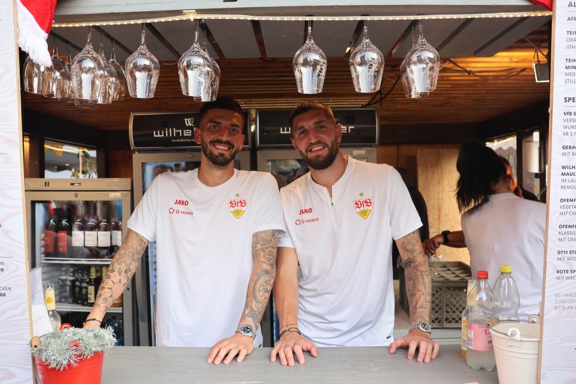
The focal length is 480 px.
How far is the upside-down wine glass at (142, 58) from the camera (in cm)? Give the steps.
Edges: (142, 24), (141, 98)
True size ~ 25.2 cm
Size in pixels = sqrt((142 - 141)**2 + (98 - 24)**2) = 74 px
Depth = focal length * true size / size in pixels = 480 * 25.2 / 74 = 163.5 cm
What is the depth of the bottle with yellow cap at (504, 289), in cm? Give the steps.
Edges: (505, 265), (507, 321)
True size ~ 19.1 cm
Size in pixels = sqrt((507 - 505)**2 + (321 - 265)**2) = 56 px
Depth = focal length * true size / size in pixels = 480 * 19.1 / 56 = 163.7 cm
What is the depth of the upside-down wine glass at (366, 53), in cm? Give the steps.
Edges: (365, 22), (365, 93)
True size ~ 23.3 cm
Size in pixels = 93 - 22 = 71 px
Depth = focal length * true size / size in pixels = 480 * 23.3 / 71 = 157.5 cm
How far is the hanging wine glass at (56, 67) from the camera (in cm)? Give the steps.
Edges: (55, 37), (47, 97)
True size ~ 22.2 cm
Size in pixels = sqrt((55 - 47)**2 + (97 - 37)**2) = 61 px
Depth = focal length * true size / size in pixels = 480 * 22.2 / 61 = 174.7 cm
